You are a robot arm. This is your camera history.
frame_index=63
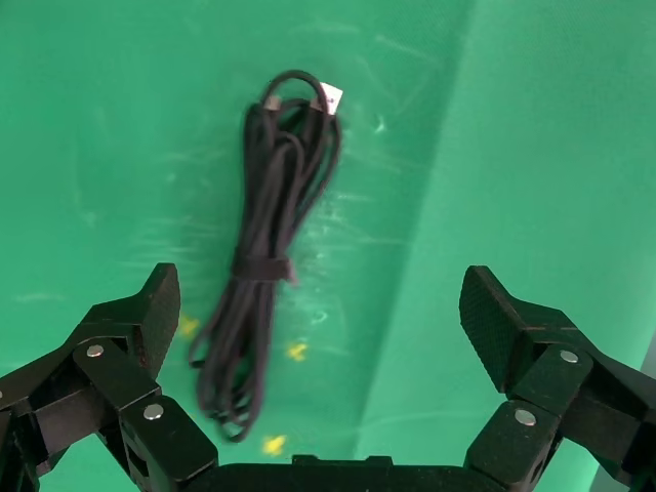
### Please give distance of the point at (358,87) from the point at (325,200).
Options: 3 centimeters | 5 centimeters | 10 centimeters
5 centimeters

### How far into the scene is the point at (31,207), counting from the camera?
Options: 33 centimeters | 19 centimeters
19 centimeters

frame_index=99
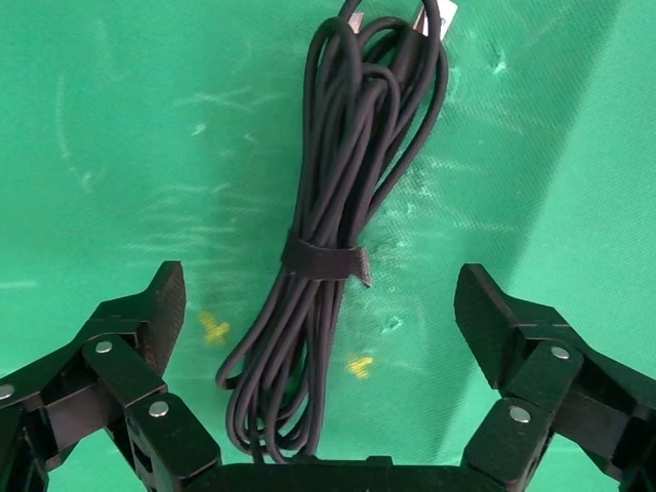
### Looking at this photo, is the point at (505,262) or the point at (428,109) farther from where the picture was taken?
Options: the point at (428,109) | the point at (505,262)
the point at (505,262)

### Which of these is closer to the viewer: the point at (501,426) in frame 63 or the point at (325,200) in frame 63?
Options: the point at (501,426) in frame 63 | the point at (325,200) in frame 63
the point at (501,426) in frame 63

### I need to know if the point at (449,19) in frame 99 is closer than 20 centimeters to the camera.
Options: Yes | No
Yes

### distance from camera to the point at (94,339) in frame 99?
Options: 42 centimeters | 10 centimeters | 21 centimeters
10 centimeters

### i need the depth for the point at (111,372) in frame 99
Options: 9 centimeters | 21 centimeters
9 centimeters

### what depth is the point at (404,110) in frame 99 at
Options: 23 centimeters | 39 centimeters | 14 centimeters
14 centimeters

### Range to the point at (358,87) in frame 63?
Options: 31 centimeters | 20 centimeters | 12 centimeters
20 centimeters

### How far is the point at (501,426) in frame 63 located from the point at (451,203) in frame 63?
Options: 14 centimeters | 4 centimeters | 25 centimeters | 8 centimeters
14 centimeters

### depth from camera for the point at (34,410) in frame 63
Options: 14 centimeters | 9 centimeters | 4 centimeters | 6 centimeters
9 centimeters

